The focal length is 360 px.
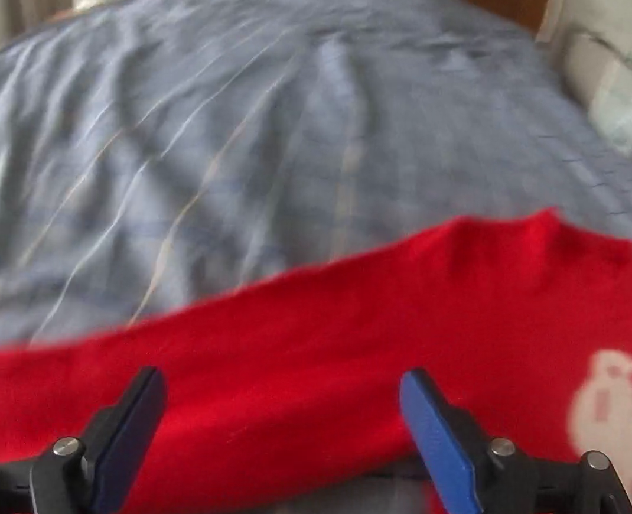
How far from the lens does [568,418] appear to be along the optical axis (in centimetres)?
16.2

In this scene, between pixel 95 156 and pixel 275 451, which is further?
pixel 95 156

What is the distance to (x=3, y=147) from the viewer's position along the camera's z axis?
9.32 inches

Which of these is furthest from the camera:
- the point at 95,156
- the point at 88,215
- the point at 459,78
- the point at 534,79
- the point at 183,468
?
the point at 534,79

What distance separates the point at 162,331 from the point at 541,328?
22.7 centimetres

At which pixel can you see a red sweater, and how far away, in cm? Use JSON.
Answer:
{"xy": [342, 334], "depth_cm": 17.6}

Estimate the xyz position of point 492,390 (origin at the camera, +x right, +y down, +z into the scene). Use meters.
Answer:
(0.095, 0.069, 0.168)

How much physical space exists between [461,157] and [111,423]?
369 millimetres

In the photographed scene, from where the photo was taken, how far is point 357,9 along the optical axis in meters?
0.900

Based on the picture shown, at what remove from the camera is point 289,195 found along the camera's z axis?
0.250m

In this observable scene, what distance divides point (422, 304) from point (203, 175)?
6.63 inches

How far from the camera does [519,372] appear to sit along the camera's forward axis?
17.9cm

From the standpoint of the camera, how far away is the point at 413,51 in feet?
2.278

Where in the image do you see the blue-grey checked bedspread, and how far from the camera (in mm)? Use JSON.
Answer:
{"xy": [224, 120], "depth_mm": 303}

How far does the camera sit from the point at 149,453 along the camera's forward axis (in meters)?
0.116

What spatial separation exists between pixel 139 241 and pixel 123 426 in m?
0.147

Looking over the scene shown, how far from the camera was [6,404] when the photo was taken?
0.112 m

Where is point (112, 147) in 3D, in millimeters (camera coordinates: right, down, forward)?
(-164, -92, 256)

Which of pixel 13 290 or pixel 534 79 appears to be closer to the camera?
pixel 13 290
